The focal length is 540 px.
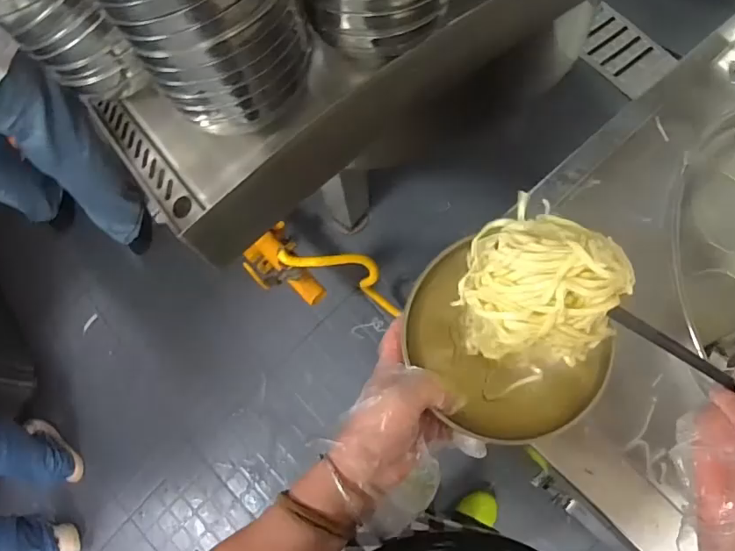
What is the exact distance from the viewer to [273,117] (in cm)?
53.1

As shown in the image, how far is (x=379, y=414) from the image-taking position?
1.149ft

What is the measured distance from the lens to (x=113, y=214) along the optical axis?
4.232ft

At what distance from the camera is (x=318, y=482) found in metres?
0.34

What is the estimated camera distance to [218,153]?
59.6 cm

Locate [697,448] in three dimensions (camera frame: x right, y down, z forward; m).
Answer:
(0.193, 0.100, 0.263)

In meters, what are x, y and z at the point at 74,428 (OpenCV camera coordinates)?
(-0.836, 0.389, 1.310)

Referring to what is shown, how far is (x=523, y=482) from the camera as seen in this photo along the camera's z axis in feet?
4.06

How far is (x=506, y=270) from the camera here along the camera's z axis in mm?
267

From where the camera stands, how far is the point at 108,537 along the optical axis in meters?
1.17

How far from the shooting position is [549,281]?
0.814 feet
